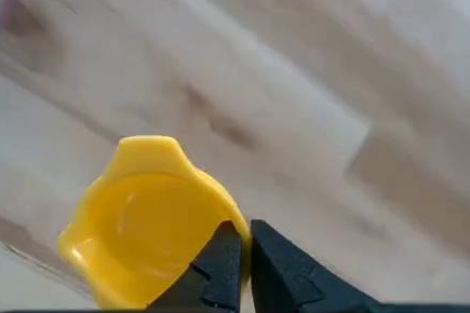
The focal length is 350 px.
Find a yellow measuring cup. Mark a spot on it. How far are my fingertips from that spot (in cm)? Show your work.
Where the fingertips would meet: at (245, 236), depth: about 10.9 cm
Yellow measuring cup: at (144, 220), depth: about 11.5 cm
Forward = object depth - fingertip depth = 11.5 - 10.9 = 0.6 cm
Right of the fingertips: about -3.3 cm
Down from the fingertips: about -0.4 cm
Total distance = sqrt(forward^2 + right^2 + down^2) = sqrt(0.6^2 + (-3.3)^2 + (-0.4)^2) = 3.4 cm
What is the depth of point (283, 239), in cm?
8.9
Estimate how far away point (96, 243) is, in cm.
11.2
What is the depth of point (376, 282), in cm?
23.7
